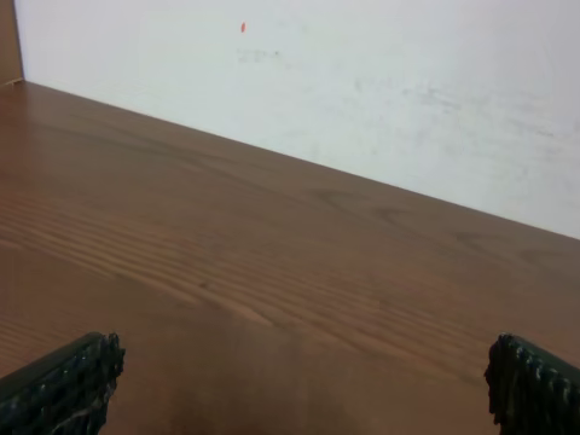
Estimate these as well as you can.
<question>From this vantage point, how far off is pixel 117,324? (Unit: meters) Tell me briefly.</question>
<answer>The estimated depth of pixel 117,324 from the camera is 0.295 m.</answer>
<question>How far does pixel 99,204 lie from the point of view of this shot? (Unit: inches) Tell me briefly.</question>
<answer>Along the camera's viewing axis, pixel 99,204 is 16.3 in out.</answer>
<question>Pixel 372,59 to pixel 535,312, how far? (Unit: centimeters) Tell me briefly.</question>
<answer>Measured in 3D, the distance from pixel 372,59 to pixel 535,312 is 37.2 cm.</answer>
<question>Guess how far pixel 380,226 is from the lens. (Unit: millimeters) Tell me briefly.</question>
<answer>Looking through the camera, pixel 380,226 is about 497 mm away.</answer>
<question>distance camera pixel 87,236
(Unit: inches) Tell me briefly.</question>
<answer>From the viewpoint of this photo, pixel 87,236 is 14.6 in away.</answer>
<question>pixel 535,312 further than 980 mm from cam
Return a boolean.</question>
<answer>false</answer>
